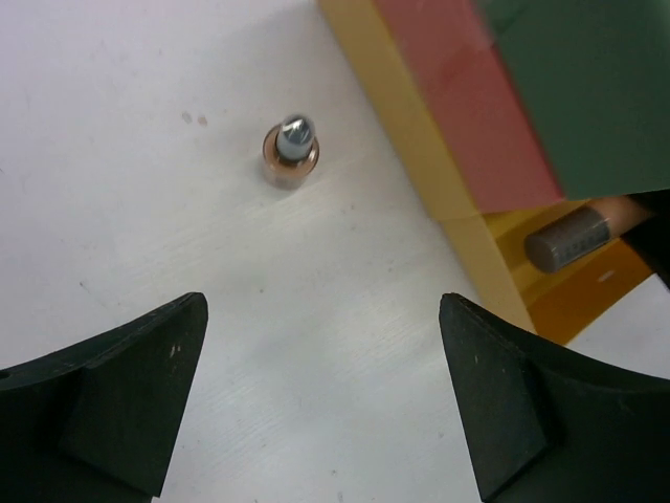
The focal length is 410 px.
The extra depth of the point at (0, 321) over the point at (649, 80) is 14.8 cm.
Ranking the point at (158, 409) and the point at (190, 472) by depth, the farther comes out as the point at (190, 472).
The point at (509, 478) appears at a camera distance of 8.9 cm.
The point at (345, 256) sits 32.0 cm from the camera.
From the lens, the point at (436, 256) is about 33.4 cm away.
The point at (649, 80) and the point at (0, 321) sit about 37.1 cm from each other.
